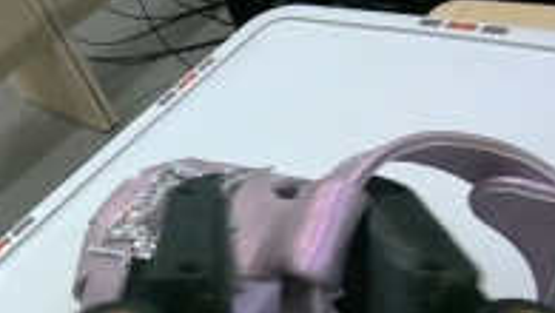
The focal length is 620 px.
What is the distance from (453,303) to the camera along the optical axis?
0.075m

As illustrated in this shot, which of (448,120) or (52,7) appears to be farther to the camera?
(52,7)

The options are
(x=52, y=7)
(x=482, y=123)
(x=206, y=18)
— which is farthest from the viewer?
(x=206, y=18)

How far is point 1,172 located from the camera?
5.915 feet

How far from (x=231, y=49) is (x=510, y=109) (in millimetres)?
129

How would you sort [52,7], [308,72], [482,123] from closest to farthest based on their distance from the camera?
1. [482,123]
2. [308,72]
3. [52,7]

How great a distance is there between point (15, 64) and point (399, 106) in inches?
55.66

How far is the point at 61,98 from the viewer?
1.863 meters

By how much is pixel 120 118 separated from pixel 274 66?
1.591m

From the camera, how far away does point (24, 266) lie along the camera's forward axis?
215 mm

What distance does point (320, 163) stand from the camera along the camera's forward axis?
0.692 ft

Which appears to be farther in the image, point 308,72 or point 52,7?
point 52,7

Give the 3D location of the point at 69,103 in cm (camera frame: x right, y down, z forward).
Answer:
(-63.6, -16.1, 185.5)

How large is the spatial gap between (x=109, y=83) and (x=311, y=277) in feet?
6.295

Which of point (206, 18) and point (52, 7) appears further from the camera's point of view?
point (206, 18)

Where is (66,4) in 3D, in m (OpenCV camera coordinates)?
(-0.526, -0.379, 1.519)

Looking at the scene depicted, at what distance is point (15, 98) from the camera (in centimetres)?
217.4

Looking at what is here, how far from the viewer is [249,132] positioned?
0.236 m

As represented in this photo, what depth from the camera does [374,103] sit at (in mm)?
227

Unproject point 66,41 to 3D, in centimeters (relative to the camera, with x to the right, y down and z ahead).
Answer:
(-53.6, -29.3, 154.8)

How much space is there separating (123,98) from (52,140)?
269 mm

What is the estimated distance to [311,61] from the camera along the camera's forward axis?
0.854ft

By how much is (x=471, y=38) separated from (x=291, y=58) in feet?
0.237
